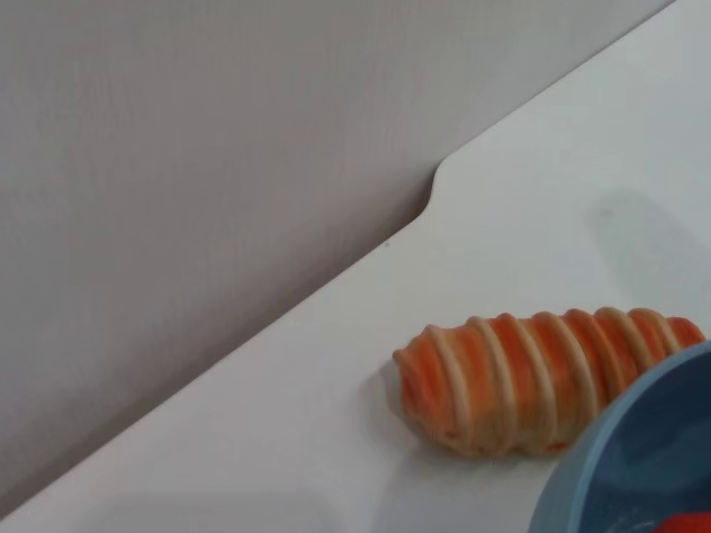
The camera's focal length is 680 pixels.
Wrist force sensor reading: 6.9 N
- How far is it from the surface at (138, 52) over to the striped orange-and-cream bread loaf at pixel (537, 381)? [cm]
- 20.1 cm
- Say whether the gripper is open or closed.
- The gripper's fingers can't be seen clearly enough in this photo to tell.
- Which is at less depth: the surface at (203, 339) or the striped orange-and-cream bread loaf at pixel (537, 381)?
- The striped orange-and-cream bread loaf at pixel (537, 381)
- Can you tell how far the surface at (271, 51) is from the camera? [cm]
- 28.0 cm
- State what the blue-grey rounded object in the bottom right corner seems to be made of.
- It seems to be made of smooth plastic.
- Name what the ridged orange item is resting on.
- A flat white surface.
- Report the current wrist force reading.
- 6.9 N
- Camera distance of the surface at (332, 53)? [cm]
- 30.9 cm
